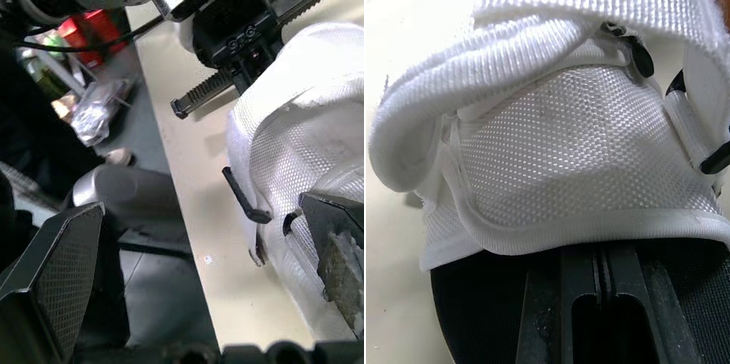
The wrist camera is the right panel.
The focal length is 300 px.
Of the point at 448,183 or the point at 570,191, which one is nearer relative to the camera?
the point at 570,191

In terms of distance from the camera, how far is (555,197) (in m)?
0.07

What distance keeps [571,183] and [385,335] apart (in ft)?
0.32

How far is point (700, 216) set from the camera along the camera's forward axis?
0.08 metres

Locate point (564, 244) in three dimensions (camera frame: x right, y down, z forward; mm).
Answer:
(4, 14, 67)

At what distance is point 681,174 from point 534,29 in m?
0.05

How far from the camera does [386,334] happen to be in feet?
0.37

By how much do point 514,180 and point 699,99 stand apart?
2.13 inches

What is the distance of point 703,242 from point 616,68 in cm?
5.7

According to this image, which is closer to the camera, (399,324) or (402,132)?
(402,132)

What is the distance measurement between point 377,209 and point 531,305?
0.13m

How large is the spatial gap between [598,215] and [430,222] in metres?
0.06

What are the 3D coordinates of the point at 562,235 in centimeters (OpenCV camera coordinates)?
(0.3, 1.2, 6.8)

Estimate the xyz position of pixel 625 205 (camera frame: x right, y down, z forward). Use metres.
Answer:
(0.018, 0.005, 0.069)

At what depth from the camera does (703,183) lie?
0.08 m

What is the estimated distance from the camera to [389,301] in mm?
120

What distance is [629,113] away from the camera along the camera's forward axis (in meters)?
0.08

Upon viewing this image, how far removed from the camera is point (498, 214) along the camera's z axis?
76 millimetres

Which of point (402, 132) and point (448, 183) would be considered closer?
point (402, 132)

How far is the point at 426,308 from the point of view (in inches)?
4.49

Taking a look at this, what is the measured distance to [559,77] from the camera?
0.08m
